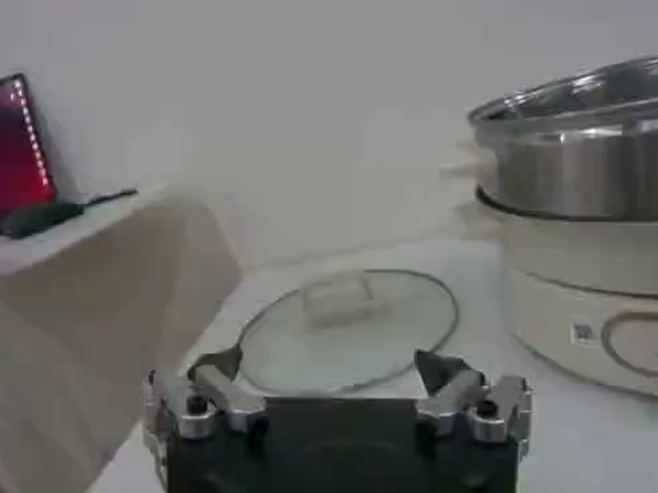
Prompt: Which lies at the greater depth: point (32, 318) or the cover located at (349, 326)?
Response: point (32, 318)

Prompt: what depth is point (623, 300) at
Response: around 31.2 centimetres

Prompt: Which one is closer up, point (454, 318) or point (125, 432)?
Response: point (454, 318)

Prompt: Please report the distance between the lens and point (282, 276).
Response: around 78.1 centimetres

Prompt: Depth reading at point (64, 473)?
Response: around 114.5 centimetres

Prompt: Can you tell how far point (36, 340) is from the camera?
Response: around 98.7 centimetres

